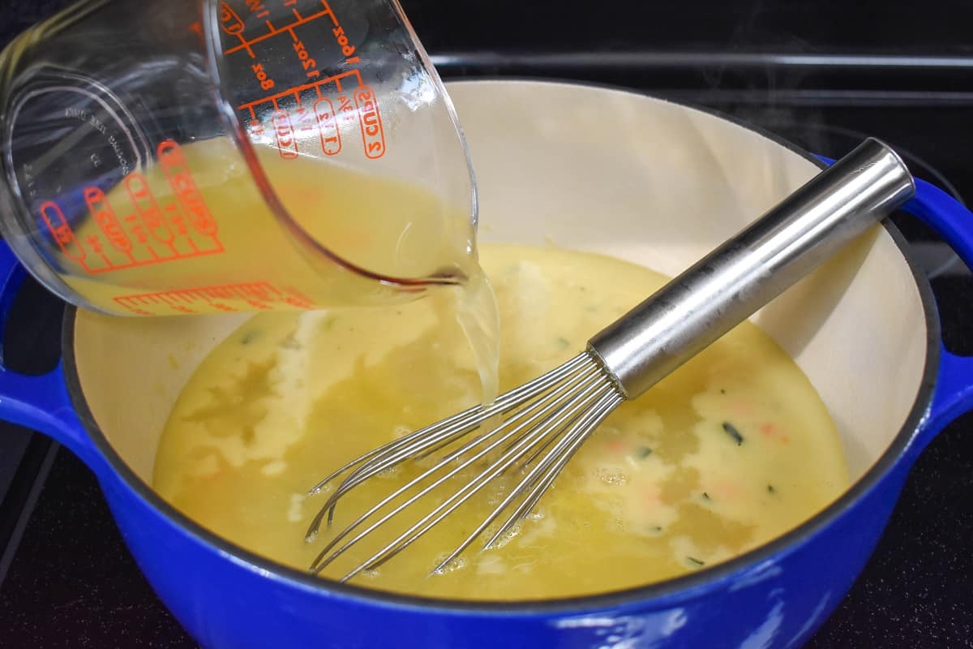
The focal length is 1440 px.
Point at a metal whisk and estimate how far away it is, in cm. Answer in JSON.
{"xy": [618, 363], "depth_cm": 47.7}
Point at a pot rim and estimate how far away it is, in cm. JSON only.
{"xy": [585, 601], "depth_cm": 36.8}
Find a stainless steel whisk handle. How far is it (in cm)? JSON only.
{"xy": [751, 267], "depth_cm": 48.6}
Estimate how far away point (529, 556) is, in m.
0.479
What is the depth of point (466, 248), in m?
0.503
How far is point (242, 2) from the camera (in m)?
0.466
